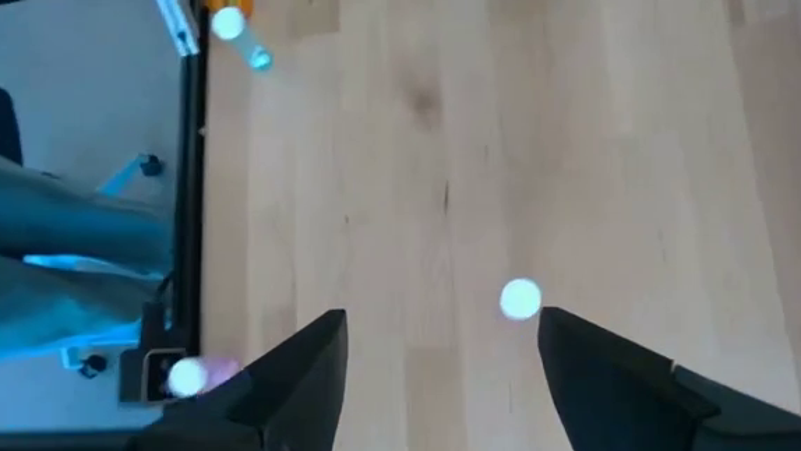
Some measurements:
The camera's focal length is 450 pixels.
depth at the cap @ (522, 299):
30cm
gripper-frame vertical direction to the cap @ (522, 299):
down
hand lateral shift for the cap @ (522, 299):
right by 6cm
